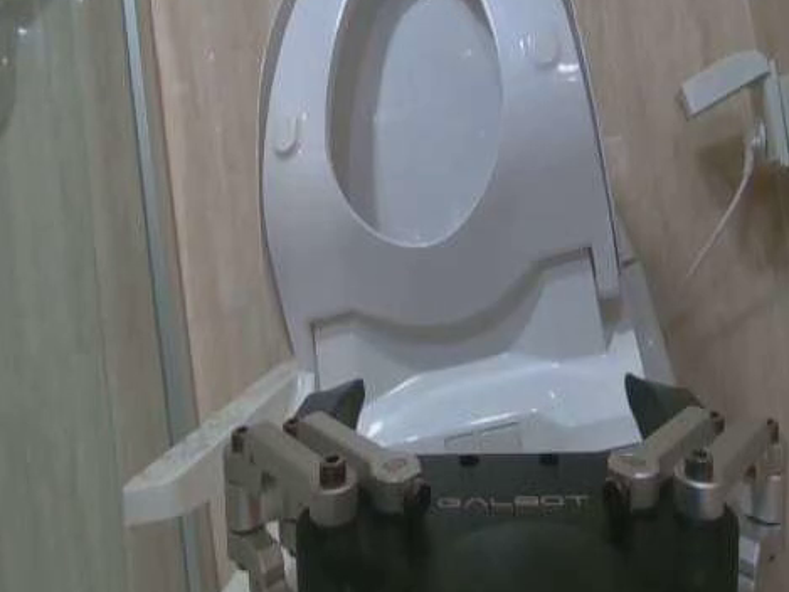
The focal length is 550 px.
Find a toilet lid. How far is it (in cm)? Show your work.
Location: (382, 246)
Edges: (259, 137), (585, 61)
Size in the image = sqrt((585 - 259)**2 + (137 - 61)**2) = 335 px
Actual size ~ 36.7 cm
Distance from the camera = focal length * actual size / size in the image = 550 * 36.7 / 335 = 60.3 cm
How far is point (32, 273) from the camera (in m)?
1.023
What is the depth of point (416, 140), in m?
0.650
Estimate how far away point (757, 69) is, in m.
0.719
